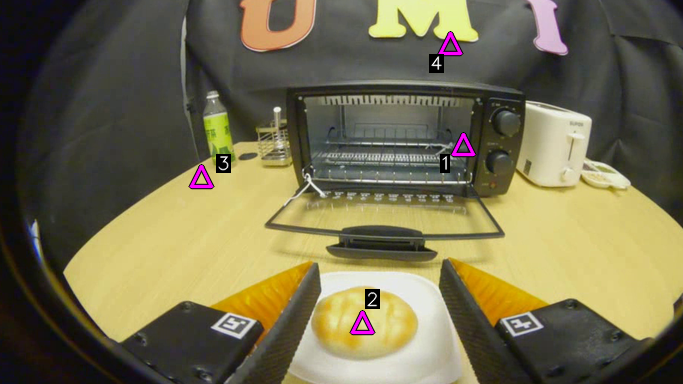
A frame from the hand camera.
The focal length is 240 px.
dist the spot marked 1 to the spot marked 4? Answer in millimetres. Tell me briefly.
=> That's roughly 507 millimetres.
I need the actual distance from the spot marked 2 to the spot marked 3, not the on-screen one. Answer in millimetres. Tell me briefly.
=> Close to 522 millimetres.
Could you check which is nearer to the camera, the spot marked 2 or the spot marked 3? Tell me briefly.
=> The spot marked 2, it seems.
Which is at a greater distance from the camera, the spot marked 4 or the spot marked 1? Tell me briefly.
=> Farther: the spot marked 4
